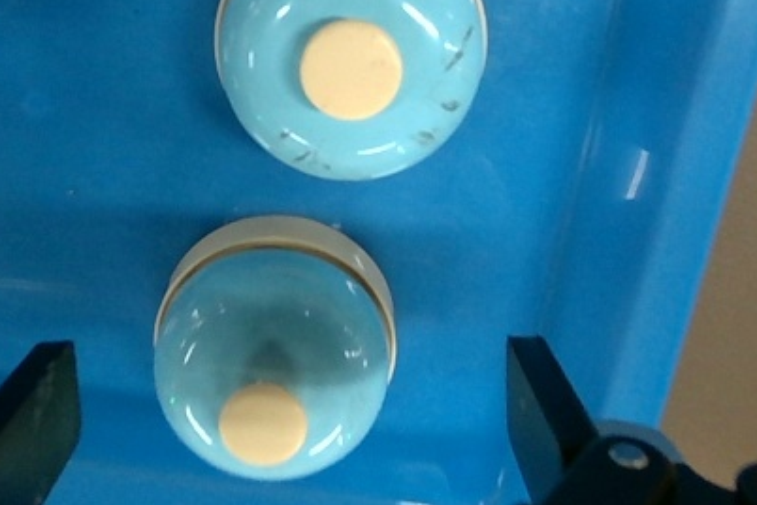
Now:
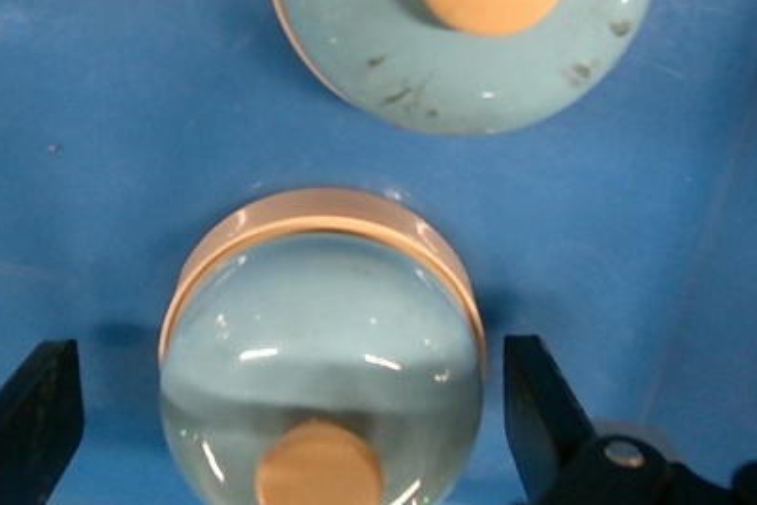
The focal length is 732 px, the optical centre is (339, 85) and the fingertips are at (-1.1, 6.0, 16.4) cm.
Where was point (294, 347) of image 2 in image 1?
[244, 331]
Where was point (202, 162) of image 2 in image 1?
[182, 198]
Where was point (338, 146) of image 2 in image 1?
[279, 183]
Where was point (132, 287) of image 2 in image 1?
[135, 293]
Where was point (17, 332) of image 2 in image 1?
[50, 330]
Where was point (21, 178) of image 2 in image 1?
[49, 215]
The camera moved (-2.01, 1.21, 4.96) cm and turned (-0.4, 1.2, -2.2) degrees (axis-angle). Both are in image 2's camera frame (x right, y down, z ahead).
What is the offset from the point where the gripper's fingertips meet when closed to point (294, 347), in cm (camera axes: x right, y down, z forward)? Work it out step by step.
In image 1: (244, 331)
Lens distortion: small
Corrected for the turn = (244, 331) rotated by (0.4, -1.2, 2.2) degrees = (219, 322)
Parallax in x = 219 - 294 = -75 px
Pixels from centre = 219 - 339 = -120 px
Depth = (focal length · move right - pixels from centre · move ahead) / parallax = (732 · (-2.01) - (-120) · 4.96) / (-75) = (-1471.32 - (-595.2)) / (-75) = -876.12 / (-75) = 11.7 cm
Right of the camera = (x - centre x) · depth / focal length = (294 - 339) · 11.7 / 732 = -0.7 cm
Down from the camera = (y - centre y) · depth / focal length = (347 - 85) · 11.7 / 732 = 4.2 cm
Offset = (right, down, depth) - fingertips = (-0.7, 4.2, 11.7) - (-1.1, 6.0, 16.4) = (0.4, -1.8, -4.7) cm
If I closed now, would that point be between the fingertips? no
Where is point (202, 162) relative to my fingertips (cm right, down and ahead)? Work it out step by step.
In image 1: (182, 198)
Lens distortion: small
Corrected for the turn = (182, 198) rotated by (0.4, -1.2, 2.2) degrees = (162, 187)
Parallax in x = 162 - 202 = -40 px
Pixels from centre = 162 - 339 = -177 px
Depth = (focal length · move right - pixels from centre · move ahead) / parallax = (732 · (-2.01) - (-177) · 4.96) / (-40) = (-1471.32 - (-877.92)) / (-40) = -593.4 / (-40) = 14.8 cm
Right of the camera = (x - centre x) · depth / focal length = (202 - 339) · 14.8 / 732 = -2.8 cm
Down from the camera = (y - centre y) · depth / focal length = (162 - 85) · 14.8 / 732 = 1.6 cm
Offset = (right, down, depth) - fingertips = (-2.8, 1.6, 14.8) - (-1.1, 6.0, 16.4) = (-1.7, -4.4, -1.6) cm
If I closed now, would that point be between the fingertips? no
